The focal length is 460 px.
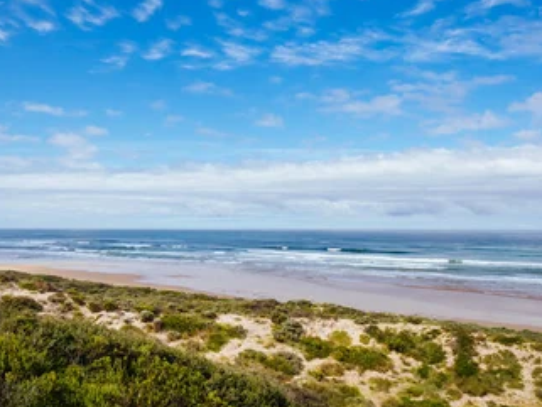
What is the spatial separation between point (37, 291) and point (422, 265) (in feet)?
175

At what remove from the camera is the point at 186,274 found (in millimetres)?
55396

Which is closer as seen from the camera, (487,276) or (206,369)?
(206,369)

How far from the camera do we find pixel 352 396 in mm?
17666

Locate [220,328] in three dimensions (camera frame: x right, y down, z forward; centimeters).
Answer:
(-252, 617, 2227)

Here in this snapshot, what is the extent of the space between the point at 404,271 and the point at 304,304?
34.6 meters

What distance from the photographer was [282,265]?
66.0 metres

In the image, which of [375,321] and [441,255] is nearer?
[375,321]

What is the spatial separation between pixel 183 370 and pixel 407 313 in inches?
1194

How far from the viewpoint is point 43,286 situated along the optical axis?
26262mm

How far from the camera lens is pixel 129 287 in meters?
38.6

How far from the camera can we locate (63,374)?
6445 millimetres

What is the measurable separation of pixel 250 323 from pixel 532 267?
54.2 metres

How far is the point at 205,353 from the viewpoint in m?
19.5

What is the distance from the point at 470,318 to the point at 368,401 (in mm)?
19733

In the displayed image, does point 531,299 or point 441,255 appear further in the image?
point 441,255

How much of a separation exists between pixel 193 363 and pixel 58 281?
33.9 meters

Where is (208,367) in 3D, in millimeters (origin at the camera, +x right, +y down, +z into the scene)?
(-1150, 2995, 8222)

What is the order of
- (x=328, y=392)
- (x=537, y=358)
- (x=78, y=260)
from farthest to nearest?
(x=78, y=260) > (x=537, y=358) > (x=328, y=392)

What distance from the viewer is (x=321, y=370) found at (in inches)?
764

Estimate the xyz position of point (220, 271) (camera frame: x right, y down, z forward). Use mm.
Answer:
(-6685, 8921, 59210)

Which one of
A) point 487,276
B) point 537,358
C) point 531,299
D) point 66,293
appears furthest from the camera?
point 487,276

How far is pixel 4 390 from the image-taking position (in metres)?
5.36
